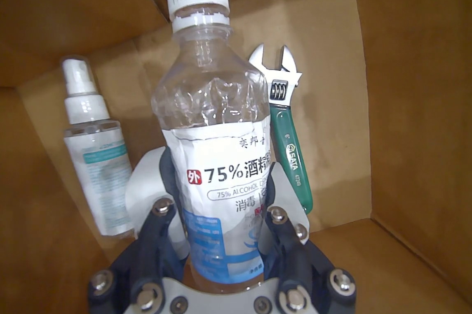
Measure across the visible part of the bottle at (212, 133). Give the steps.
Physical size ≈ 5.6 cm
Opposite edges: (167, 144), (269, 120)
Size in the image = sqrt((269 - 167)^2 + (144 - 120)^2) = 105 px
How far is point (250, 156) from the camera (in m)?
0.100
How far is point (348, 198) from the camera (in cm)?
19.6
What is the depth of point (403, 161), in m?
0.146
